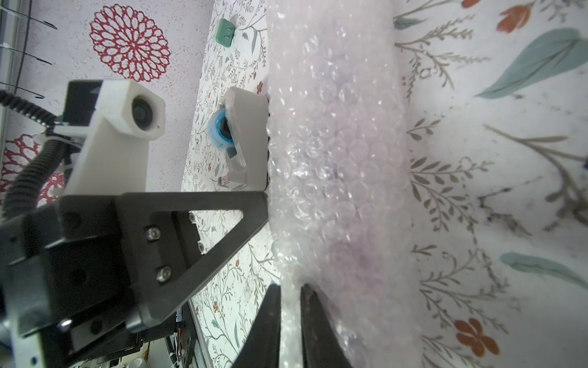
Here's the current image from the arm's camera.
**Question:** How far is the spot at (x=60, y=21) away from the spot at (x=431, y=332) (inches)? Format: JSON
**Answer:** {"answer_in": 32.7}

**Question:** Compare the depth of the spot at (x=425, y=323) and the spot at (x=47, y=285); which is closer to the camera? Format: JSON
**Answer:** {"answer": "spot at (x=47, y=285)"}

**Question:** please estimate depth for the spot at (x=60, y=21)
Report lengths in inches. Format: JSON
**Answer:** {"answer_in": 18.9}

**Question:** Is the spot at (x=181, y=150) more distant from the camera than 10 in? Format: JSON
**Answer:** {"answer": true}

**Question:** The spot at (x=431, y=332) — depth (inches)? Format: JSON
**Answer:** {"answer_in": 4.1}

